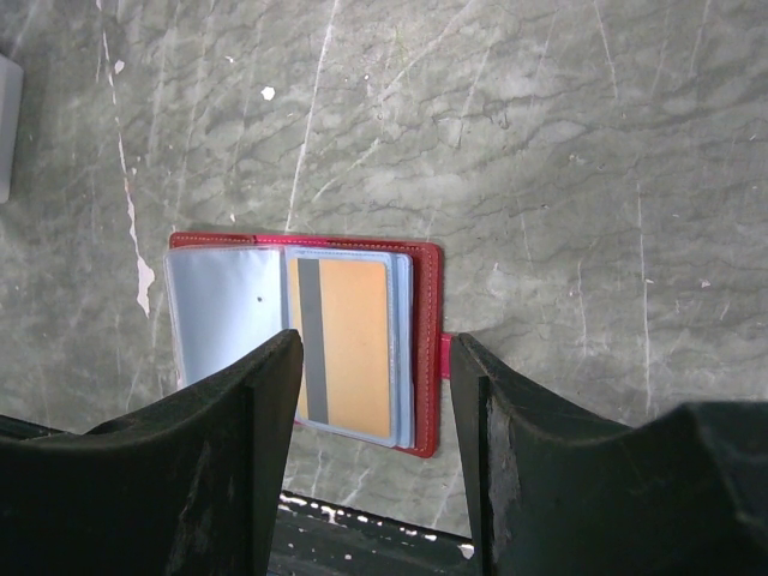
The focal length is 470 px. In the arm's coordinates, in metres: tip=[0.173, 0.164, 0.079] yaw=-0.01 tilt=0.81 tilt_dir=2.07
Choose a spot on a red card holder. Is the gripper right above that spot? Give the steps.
Red card holder: pixel (430, 342)
Going straight down, the gripper lands at: (457, 294)
Gap right in the image ~ -0.011 m
Gap up in the image ~ -0.021 m
Image right, in the arm's axes = (cos(yaw), sin(yaw)) = (cos(-0.01), sin(-0.01)) = (1.000, -0.010)
Image up, in the arm's axes = (-sin(yaw), cos(yaw)) = (0.010, 1.000)
Move = gap right * image right + gap up * image up = -0.011 * (1.000, -0.010) + (-0.021) * (0.010, 1.000) = (-0.011, -0.021) m
Goal = tip + move = (0.173, 0.164) + (-0.011, -0.021) = (0.162, 0.143) m
Length of the move = sqrt((-0.011)**2 + (-0.021)**2) = 0.024 m
Lined up (within 0.02 m)? 0.024 >= 0.02, so no
